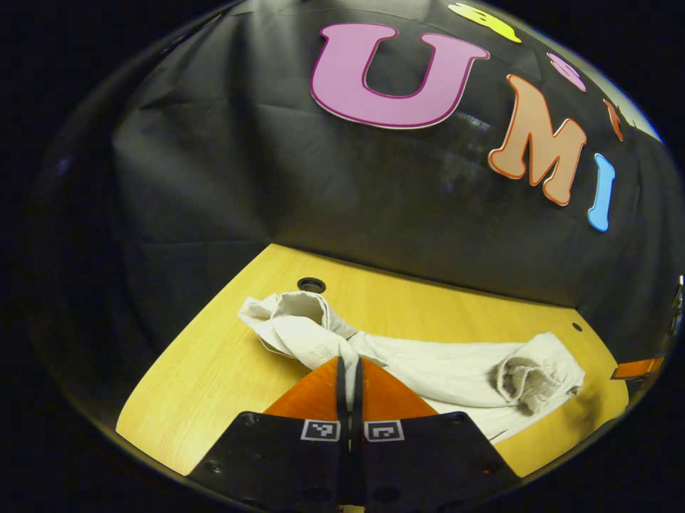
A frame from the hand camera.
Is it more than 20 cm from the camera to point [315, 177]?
Yes

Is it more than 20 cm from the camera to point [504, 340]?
Yes

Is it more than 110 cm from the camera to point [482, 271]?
No

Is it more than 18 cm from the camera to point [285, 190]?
Yes

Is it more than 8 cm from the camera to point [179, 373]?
Yes

